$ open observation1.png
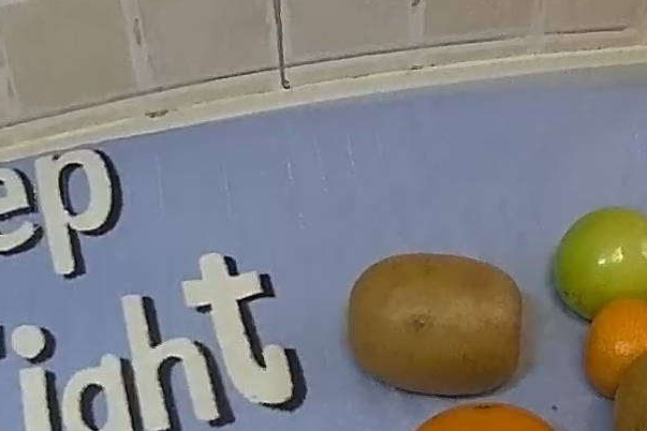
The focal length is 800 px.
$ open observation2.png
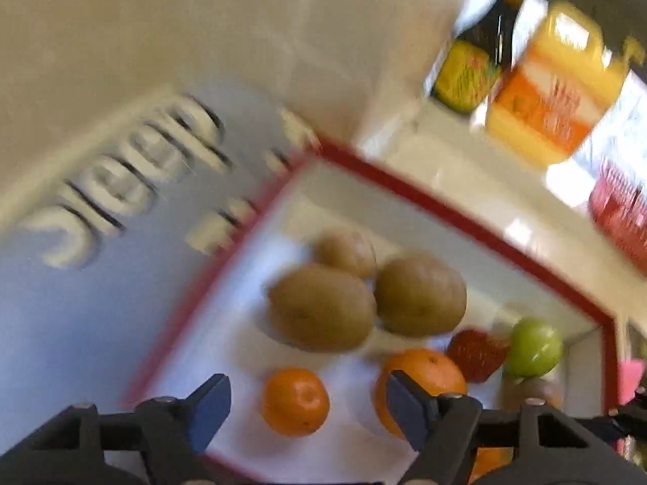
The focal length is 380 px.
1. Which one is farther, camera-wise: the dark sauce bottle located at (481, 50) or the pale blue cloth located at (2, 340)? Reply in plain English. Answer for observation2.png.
The dark sauce bottle is deeper.
